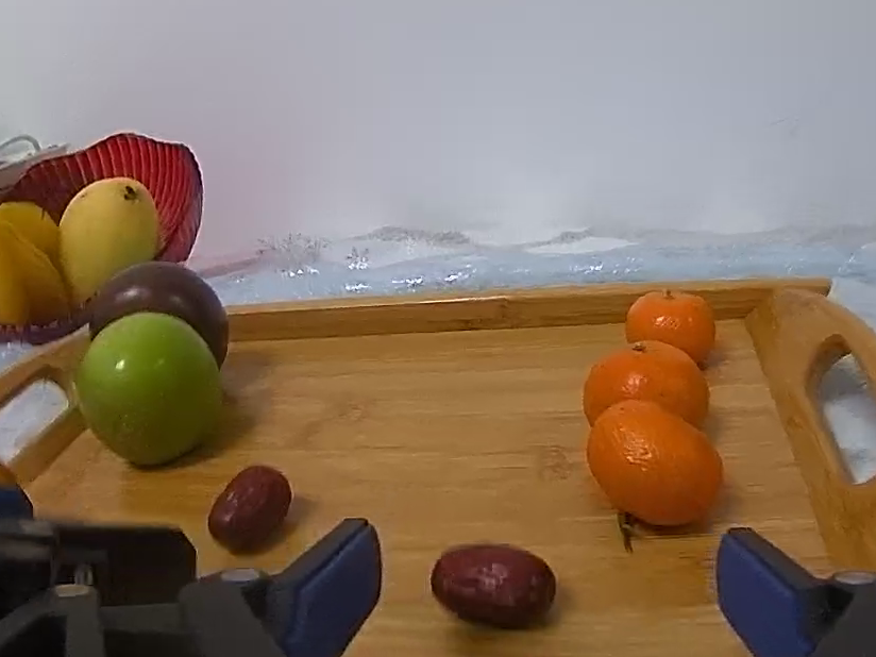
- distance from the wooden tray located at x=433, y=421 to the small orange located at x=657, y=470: 12 centimeters
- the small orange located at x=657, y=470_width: 4 centimeters
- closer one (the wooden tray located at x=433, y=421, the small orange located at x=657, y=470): the small orange
